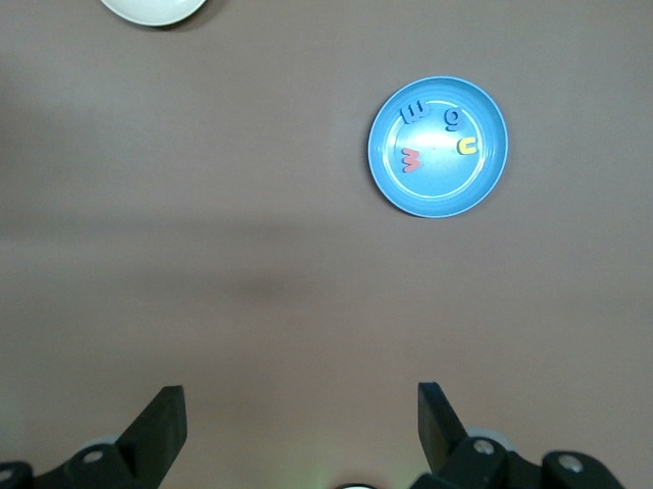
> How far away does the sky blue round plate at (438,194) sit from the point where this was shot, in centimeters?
58.6
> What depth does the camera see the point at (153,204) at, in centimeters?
61.6
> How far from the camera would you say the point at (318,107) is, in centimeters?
58.0
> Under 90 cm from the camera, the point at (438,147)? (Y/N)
Y
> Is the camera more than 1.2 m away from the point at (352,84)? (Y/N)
N
